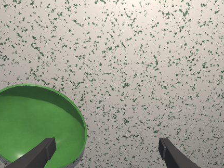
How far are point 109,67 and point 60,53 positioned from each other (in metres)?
0.09

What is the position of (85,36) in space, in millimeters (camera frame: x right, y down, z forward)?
(-43, -77, 225)

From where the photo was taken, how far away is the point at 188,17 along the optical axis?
8.43 inches

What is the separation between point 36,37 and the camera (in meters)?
0.23

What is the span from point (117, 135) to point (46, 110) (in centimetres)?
14.5

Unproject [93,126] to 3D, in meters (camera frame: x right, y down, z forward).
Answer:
(-0.037, 0.084, 0.271)

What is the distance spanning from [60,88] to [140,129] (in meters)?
0.17

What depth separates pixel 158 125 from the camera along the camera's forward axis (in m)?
0.27

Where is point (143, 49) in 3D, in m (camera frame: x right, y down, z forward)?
(0.053, -0.058, 0.229)

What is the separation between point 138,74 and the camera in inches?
9.48

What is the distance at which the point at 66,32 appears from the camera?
225 millimetres

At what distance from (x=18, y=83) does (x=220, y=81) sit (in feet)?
1.20

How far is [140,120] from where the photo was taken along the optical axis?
266mm

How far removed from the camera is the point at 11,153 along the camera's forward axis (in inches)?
10.06

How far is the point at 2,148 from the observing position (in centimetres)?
25.0

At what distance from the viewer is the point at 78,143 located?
0.835 ft
